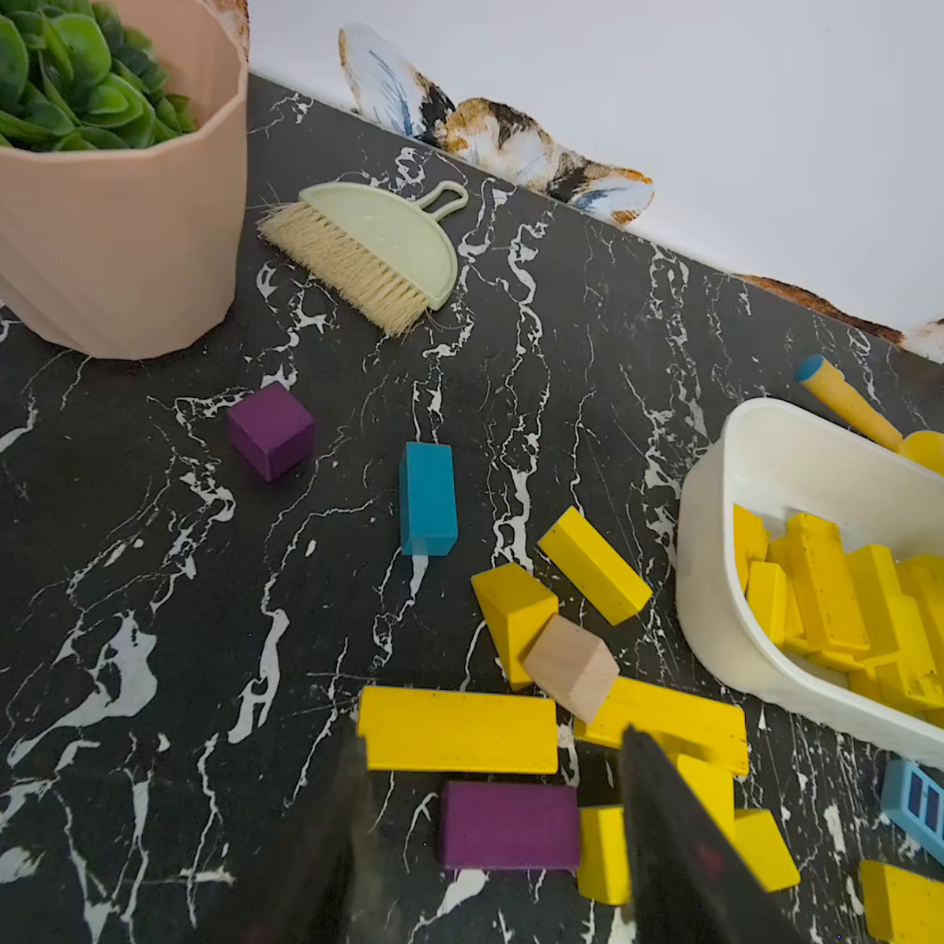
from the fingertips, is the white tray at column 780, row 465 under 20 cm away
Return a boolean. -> False
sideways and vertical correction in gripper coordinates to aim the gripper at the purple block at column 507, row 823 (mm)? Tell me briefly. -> Move 4 mm to the right and 137 mm down.
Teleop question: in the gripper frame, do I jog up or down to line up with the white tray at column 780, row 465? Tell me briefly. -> Go down.
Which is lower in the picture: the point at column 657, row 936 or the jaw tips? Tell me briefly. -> The point at column 657, row 936 is lower in the picture.
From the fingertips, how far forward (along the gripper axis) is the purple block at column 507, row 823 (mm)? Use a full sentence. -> The approach depth from the fingertips to the purple block at column 507, row 823 is about 71 mm.
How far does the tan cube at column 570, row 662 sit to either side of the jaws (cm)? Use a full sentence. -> To be in line with the tan cube at column 570, row 662, the fingertips should slide 3.2 cm to the right.
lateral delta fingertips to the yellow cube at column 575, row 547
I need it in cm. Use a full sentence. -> The side-to-side move that centers the gripper on the yellow cube at column 575, row 547 is 4.0 cm to the right.
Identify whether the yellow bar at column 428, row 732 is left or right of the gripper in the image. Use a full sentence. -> To center on the yellow bar at column 428, row 732, the arm must translate left.
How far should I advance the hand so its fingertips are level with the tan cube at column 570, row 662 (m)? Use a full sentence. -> The axial distance from the jaws to the tan cube at column 570, row 662 is 0.113 m.
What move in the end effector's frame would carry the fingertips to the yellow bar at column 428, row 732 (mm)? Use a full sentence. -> Move the gripper 30 mm to the left, 112 mm down and 92 mm forward.
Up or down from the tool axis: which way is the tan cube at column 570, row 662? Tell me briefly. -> Move down.
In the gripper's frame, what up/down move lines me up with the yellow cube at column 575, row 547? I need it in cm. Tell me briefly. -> Go 7.7 cm down.
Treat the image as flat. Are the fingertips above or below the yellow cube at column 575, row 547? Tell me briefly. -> The fingertips appear below the yellow cube at column 575, row 547 in the image.
